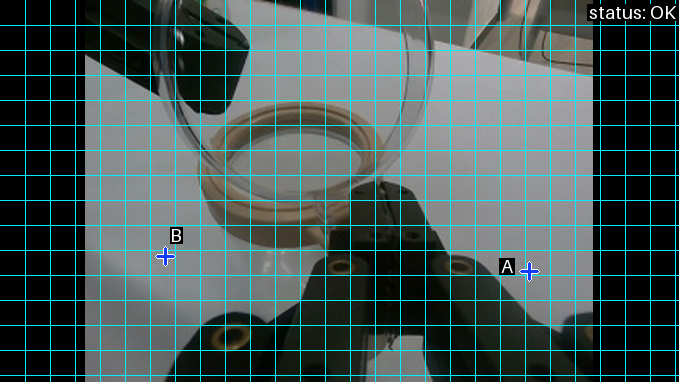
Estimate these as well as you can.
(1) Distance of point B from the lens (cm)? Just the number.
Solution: 22.6
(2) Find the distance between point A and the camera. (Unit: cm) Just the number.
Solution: 21.0
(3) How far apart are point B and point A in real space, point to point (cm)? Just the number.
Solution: 23.2
